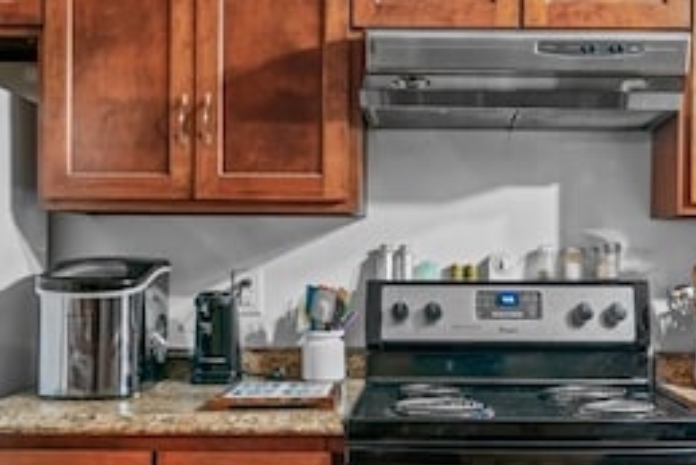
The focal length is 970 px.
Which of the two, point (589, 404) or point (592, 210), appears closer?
point (589, 404)

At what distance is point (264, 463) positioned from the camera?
6.48ft

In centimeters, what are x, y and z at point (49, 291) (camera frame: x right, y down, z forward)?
(-66, 13, 226)

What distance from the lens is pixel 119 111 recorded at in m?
2.39

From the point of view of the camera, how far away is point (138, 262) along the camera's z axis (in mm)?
2485

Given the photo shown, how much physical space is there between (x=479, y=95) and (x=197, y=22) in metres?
0.69

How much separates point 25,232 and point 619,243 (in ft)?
4.98

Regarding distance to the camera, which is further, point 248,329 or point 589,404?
point 248,329

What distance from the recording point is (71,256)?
2.70 meters

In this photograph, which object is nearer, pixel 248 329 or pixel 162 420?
pixel 162 420

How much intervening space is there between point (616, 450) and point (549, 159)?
37.5 inches

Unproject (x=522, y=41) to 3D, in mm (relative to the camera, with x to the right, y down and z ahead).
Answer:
(380, -411, 2080)

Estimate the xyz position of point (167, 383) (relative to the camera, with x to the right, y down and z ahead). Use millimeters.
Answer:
(-449, 383, 2515)

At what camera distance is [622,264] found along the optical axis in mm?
2562

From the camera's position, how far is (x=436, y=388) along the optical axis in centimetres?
239

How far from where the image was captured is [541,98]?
7.34ft

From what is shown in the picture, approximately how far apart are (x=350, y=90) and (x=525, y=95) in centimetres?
41

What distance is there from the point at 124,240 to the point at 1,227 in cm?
40

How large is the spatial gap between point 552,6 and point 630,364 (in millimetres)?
916

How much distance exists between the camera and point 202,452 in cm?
198

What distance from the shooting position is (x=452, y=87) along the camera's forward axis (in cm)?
217
